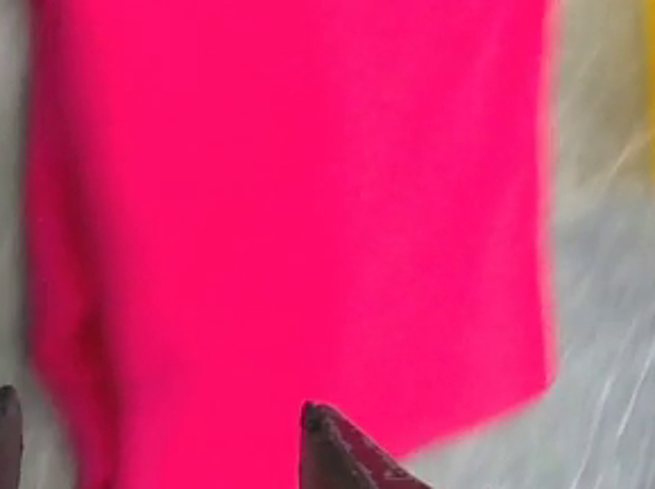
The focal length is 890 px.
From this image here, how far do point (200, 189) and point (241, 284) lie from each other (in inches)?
1.27

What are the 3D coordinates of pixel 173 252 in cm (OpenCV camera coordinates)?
(-4.2, 0.2, 23.7)

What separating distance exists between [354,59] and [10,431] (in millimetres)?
202

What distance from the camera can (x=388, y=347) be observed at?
326 mm

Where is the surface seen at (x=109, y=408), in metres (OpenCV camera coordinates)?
(-0.057, 0.043, 0.225)

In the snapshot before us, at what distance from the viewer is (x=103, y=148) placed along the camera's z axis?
220 mm

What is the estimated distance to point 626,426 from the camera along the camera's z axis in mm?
600

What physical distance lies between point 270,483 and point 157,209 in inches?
3.95

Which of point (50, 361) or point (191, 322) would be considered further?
point (191, 322)

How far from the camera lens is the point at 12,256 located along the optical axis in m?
0.227

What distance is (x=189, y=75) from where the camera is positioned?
0.242 meters

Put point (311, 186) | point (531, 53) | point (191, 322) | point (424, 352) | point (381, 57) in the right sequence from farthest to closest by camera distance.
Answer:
point (531, 53) > point (424, 352) > point (381, 57) > point (311, 186) > point (191, 322)

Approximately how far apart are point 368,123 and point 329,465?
0.676ft

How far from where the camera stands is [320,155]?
293mm

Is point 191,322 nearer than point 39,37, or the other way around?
point 39,37

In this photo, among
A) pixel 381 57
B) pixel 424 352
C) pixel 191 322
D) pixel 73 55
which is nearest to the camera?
pixel 73 55

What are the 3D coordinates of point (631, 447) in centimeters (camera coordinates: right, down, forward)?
(19.9, 13.5, 61.1)

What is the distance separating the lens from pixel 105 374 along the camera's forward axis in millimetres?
223

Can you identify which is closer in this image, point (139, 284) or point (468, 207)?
point (139, 284)

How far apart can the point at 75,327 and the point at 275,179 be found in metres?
0.082

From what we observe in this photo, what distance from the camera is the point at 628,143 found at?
0.554 meters

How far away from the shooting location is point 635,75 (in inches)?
21.76

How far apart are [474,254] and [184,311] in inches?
6.37
